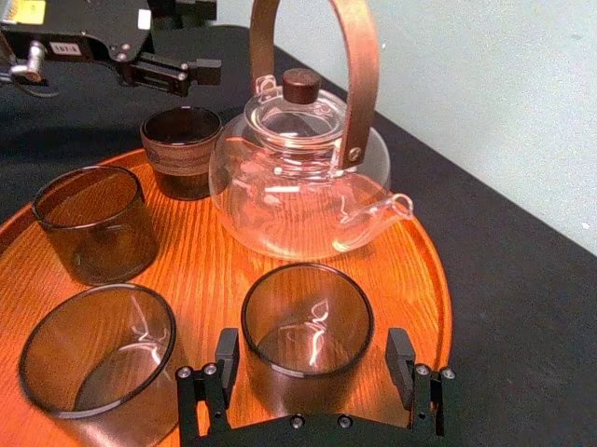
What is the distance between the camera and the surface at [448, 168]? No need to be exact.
16 inches
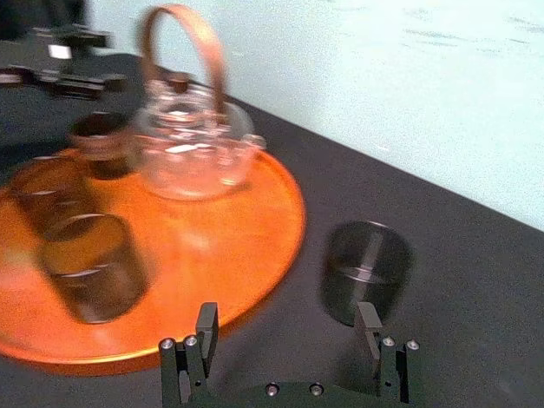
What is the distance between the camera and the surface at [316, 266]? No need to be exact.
12 inches
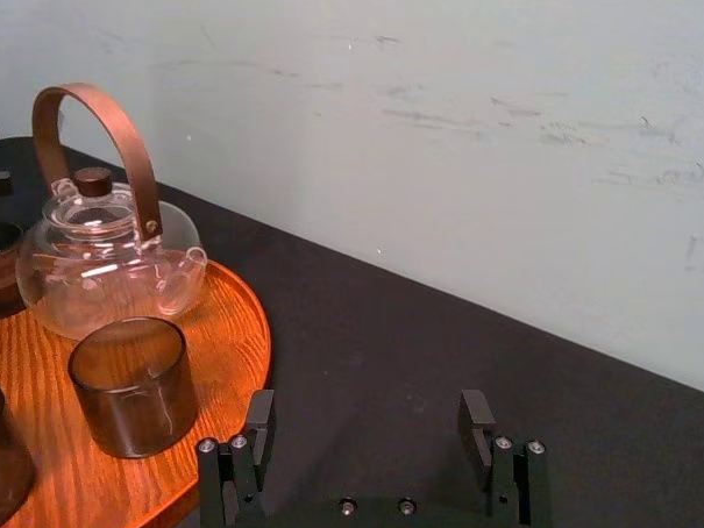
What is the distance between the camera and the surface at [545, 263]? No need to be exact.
15 inches
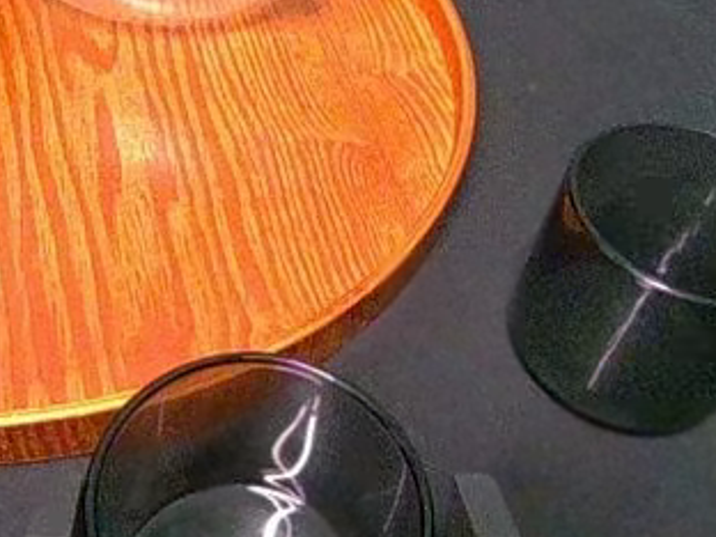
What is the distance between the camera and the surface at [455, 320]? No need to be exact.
11 inches
